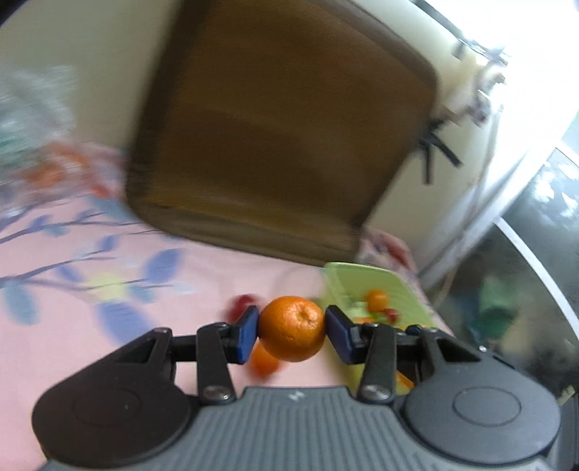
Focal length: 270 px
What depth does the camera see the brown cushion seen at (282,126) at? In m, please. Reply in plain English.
Estimated at 0.303 metres.
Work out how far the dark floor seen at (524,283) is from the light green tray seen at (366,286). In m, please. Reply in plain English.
The distance is about 0.441 metres.
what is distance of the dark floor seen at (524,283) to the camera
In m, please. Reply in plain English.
It's roughly 0.450 metres from the lens.
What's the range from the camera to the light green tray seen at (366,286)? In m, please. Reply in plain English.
That's 0.355 metres.
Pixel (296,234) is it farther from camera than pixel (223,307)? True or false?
True
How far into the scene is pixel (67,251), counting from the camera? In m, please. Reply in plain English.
That's 0.166 metres.
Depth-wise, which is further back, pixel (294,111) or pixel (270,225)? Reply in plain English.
The more distant is pixel (270,225).
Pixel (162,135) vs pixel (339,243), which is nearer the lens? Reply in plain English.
I'd say pixel (162,135).
